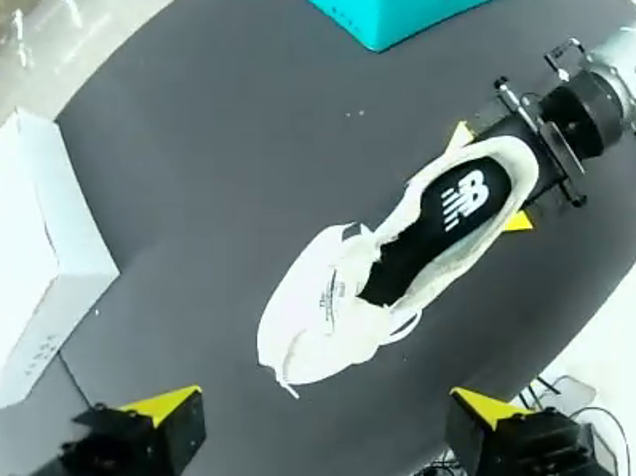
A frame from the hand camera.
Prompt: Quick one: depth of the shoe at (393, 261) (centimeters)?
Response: ~31.1 centimeters

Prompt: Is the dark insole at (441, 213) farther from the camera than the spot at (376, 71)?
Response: no

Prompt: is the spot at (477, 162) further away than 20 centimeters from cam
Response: yes

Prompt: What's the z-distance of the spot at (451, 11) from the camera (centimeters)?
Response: ~32.8 centimeters

